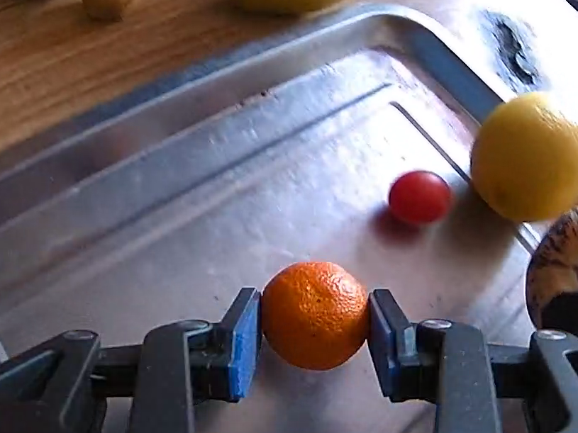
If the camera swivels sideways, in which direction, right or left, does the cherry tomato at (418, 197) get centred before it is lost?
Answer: right
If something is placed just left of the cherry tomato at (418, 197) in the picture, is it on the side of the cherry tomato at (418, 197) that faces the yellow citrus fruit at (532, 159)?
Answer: no
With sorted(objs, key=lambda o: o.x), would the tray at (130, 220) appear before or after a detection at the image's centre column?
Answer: before
